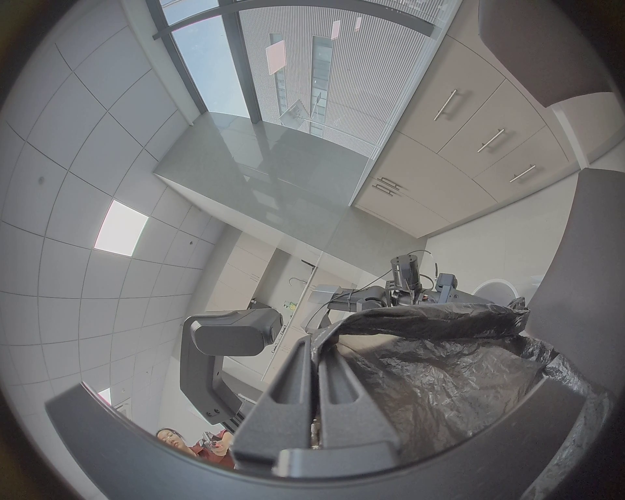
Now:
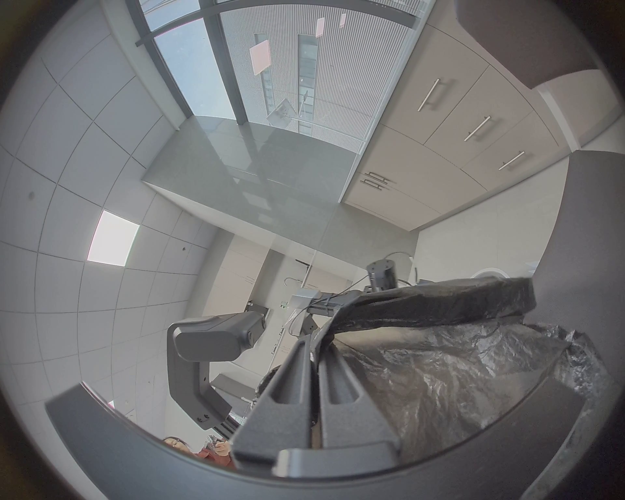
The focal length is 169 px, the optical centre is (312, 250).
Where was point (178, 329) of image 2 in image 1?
[196, 322]
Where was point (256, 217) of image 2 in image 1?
[266, 216]
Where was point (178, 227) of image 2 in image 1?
[186, 221]
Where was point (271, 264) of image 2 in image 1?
[277, 263]
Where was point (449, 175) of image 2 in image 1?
[460, 185]
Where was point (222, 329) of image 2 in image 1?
[243, 327]
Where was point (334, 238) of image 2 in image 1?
[342, 241]
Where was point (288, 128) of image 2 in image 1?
[300, 129]
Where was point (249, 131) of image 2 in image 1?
[262, 130]
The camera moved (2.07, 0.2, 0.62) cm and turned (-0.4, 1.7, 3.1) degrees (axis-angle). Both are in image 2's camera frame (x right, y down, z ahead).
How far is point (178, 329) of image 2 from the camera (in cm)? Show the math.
Same point in image 1: (196, 322)
Lens distortion: too large to triangulate
Depth: about 16.0 cm
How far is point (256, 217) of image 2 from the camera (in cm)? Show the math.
Same point in image 1: (266, 216)
Lens distortion: small
Corrected for the turn = (266, 216) rotated by (0.4, -1.7, -3.1) degrees = (259, 217)
Shift in x = 259 - 256 = 3 px, too small to triangulate
Depth: about 127.8 cm
